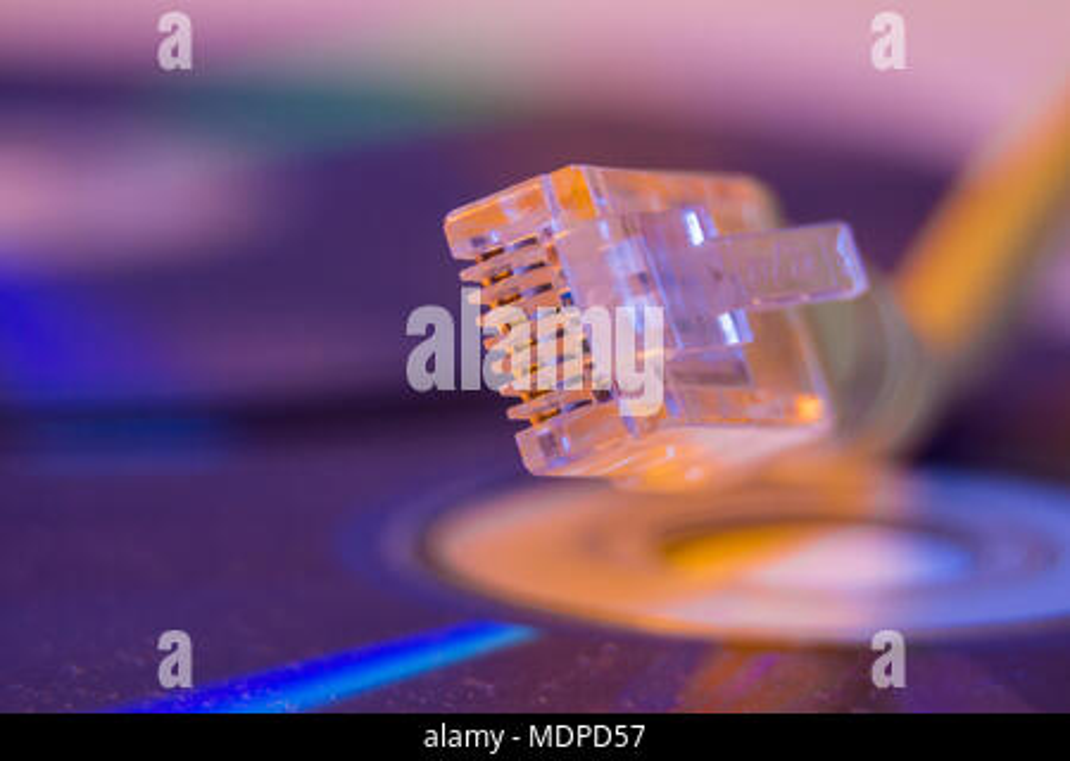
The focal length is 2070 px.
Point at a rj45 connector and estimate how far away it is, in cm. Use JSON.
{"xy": [697, 300], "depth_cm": 9.0}
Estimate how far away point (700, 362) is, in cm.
9.2
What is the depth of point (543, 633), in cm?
9.8
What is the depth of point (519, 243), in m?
0.089
